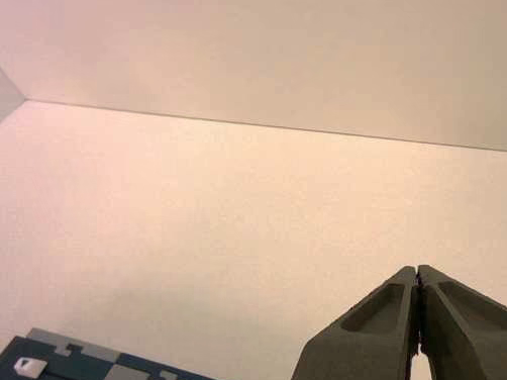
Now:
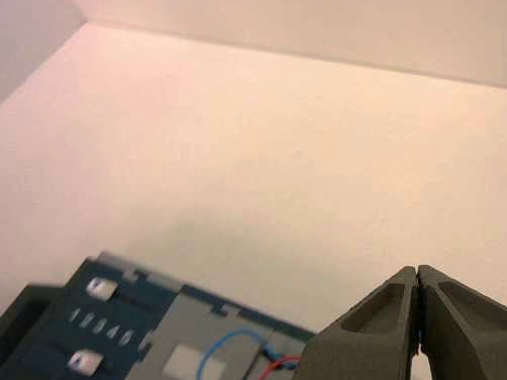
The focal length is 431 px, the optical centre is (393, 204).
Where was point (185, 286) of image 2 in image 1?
[121, 356]
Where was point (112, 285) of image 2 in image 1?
[41, 363]
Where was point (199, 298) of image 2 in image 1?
[136, 367]
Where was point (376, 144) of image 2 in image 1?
[315, 203]
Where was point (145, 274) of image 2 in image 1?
[80, 347]
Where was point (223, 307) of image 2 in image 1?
[160, 374]
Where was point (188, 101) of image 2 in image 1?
[130, 172]
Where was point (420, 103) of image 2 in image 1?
[356, 163]
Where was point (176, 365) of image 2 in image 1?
out of view
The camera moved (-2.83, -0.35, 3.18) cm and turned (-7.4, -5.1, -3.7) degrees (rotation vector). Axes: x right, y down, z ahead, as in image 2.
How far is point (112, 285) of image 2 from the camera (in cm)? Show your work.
Match in image 1: (41, 363)
Lens distortion: too large to triangulate
Depth by eye ≈ 38.3 cm
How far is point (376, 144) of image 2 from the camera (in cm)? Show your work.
Match in image 1: (315, 203)
Lens distortion: small
With the camera's turn undone = (315, 203) rotated by (7.4, 5.1, 3.7) degrees = (356, 144)
Shift in x = 356 - 376 = -20 px
Pixels from centre = 356 - 393 = -37 px
Depth = (focal length * move right - pixels from centre * move ahead) / shift = (431 * (-2.83) - (-37) * 3.18) / (-20) = (-1219.73 - (-117.66)) / (-20) = -1102.07 / (-20) = 55.1 cm
